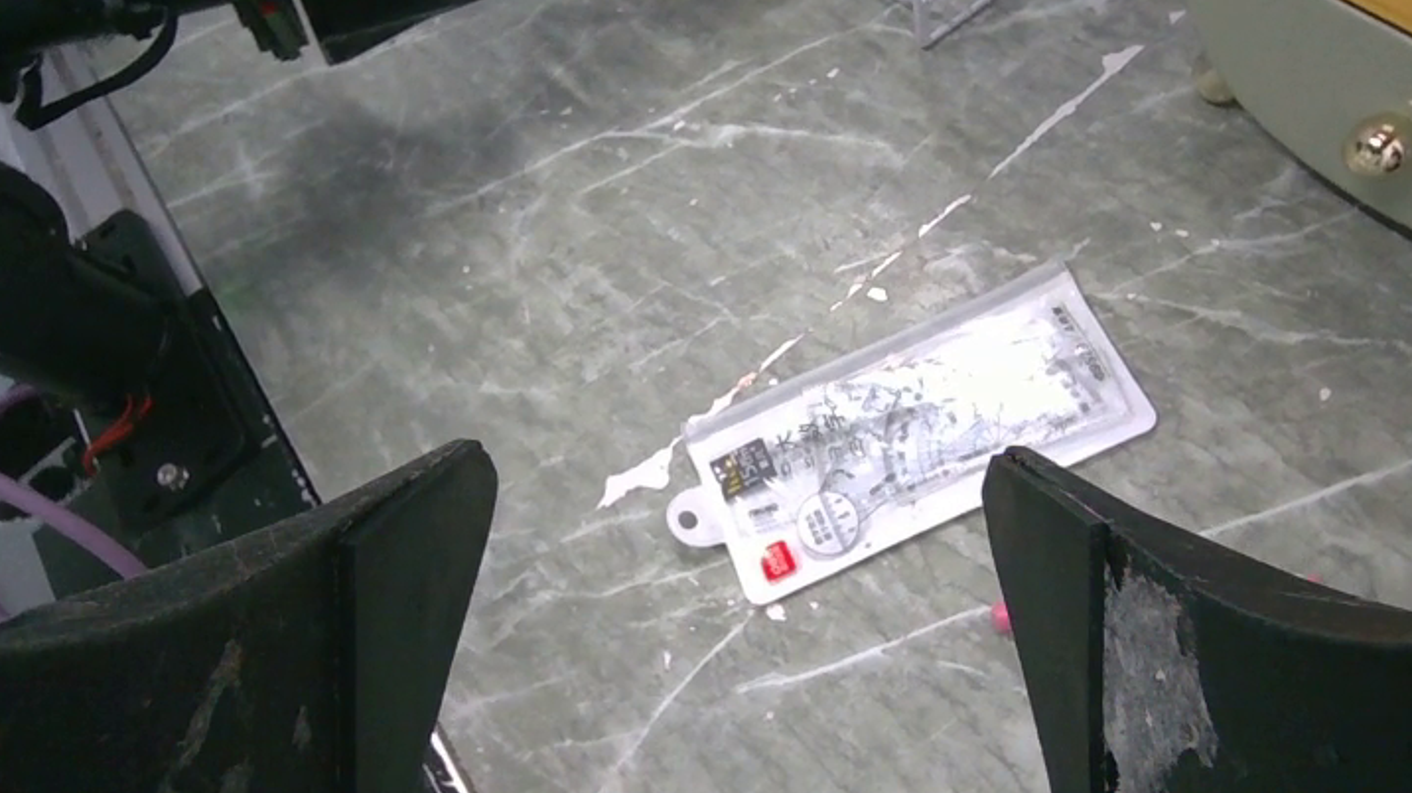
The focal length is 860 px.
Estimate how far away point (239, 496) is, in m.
0.41
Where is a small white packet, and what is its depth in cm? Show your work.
Pixel: (839, 464)
Edge pixels: (677, 538), (1107, 341)
Size in the image = √((1107 − 677)² + (538 − 341)²) = 473 px
True size ≈ 19.1 cm
Distance from the camera = focal length × true size ÷ size in the image = 860 × 19.1 ÷ 473 = 34.7 cm
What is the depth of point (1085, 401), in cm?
33.8
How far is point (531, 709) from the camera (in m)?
0.34
